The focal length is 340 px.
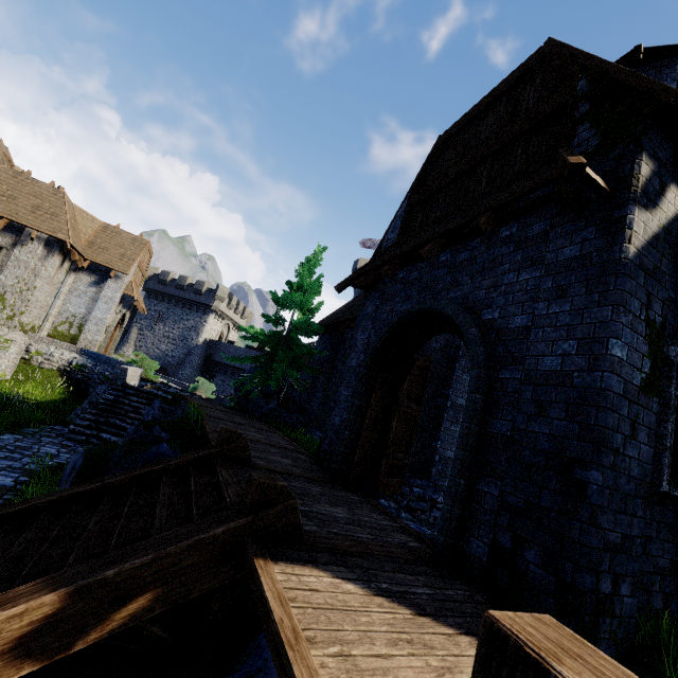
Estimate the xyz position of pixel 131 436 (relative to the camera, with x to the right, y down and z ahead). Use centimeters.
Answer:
(-510, 241, 835)

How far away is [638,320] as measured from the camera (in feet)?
12.2

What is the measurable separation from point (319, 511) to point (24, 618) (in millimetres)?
3168

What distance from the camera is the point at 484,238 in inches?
234

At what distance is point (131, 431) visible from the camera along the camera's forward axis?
840 centimetres

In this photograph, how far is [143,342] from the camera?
141 feet

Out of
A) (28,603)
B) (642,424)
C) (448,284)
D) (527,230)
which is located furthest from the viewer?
(448,284)

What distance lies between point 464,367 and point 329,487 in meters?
5.37

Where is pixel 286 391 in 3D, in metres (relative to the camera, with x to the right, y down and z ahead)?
(-2.72, 2.72, 17.56)

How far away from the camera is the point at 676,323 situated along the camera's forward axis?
177 inches

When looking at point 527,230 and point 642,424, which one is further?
point 527,230

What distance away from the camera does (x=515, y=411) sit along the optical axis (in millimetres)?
4258

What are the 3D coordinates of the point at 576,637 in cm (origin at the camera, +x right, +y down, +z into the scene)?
(78, 98, 111)

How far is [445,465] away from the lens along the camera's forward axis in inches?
364

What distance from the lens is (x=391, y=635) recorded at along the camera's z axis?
8.26 ft

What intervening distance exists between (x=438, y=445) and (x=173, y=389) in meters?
14.9

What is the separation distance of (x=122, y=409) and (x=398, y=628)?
13.8m

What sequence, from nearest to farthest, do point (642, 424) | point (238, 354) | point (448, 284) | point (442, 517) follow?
1. point (642, 424)
2. point (442, 517)
3. point (448, 284)
4. point (238, 354)

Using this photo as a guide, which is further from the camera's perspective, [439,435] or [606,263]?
[439,435]

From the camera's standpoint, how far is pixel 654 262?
3938 mm

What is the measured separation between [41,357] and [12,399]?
6745 millimetres

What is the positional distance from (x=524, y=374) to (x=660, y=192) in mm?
2720

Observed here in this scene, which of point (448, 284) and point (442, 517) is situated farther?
point (448, 284)
